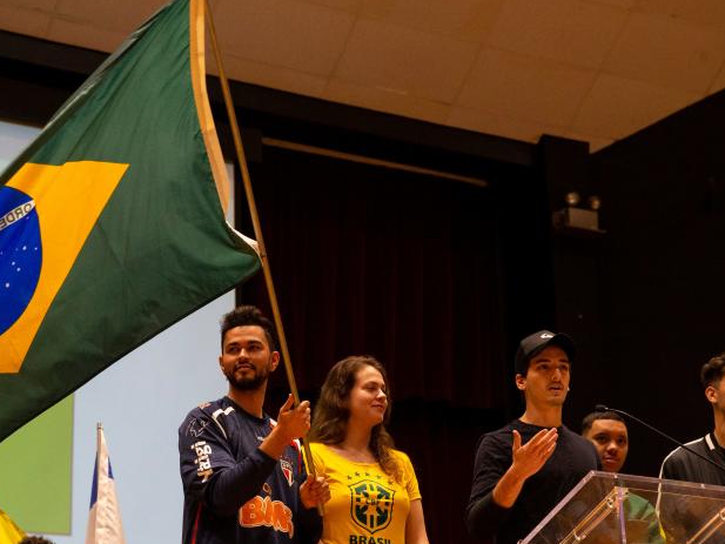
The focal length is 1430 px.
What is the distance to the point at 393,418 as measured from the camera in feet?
26.6

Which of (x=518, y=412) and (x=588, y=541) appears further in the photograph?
(x=518, y=412)

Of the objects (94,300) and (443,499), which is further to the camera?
(443,499)

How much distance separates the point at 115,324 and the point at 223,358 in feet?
1.83

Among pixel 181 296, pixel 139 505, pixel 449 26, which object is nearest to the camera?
pixel 181 296

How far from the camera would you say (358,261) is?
814cm

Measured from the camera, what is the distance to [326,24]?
7.25 m

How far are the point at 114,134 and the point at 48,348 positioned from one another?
54cm

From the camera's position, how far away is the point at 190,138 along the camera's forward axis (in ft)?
10.7

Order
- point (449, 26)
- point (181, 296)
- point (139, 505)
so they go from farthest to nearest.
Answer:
point (449, 26), point (139, 505), point (181, 296)

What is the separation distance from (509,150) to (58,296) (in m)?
5.27

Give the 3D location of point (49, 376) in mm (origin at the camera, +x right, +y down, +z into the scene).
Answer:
(-676, 226, 3079)

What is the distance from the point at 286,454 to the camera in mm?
3628

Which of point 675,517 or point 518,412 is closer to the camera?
point 675,517

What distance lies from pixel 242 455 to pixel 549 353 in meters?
0.93

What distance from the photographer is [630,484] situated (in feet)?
10.5

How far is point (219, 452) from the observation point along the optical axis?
3.44 meters

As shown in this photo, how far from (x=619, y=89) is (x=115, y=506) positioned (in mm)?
4305

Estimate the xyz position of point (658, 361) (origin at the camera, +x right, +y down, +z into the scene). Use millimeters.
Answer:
(1613, 487, 7834)

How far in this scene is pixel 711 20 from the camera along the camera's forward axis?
302 inches

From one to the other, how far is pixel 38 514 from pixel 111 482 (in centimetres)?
134

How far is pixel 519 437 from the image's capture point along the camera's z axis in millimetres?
3623

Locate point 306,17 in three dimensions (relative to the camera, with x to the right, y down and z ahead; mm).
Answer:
(-283, -1276, 7181)
